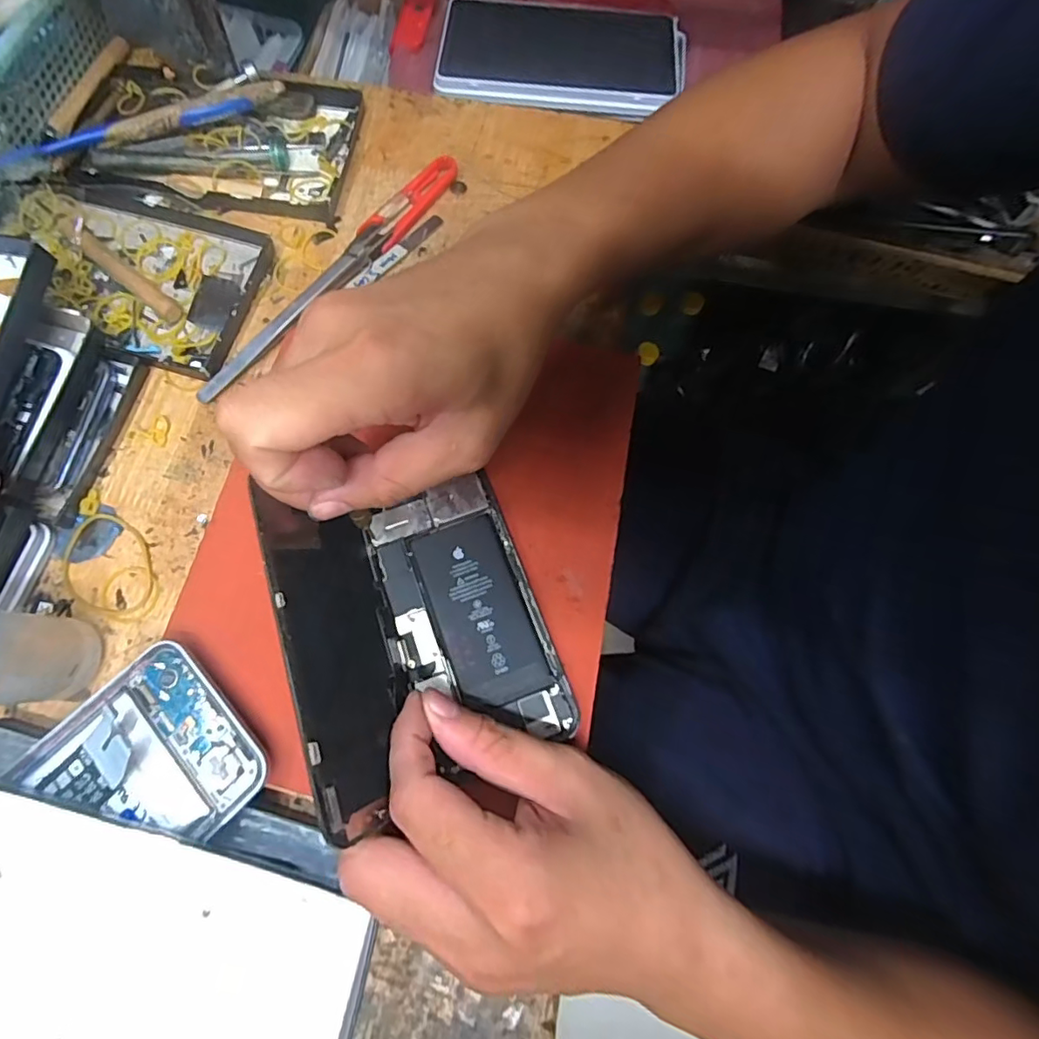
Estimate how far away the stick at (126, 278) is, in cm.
34.1
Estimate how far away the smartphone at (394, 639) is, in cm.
24.2
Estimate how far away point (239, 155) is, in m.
0.36
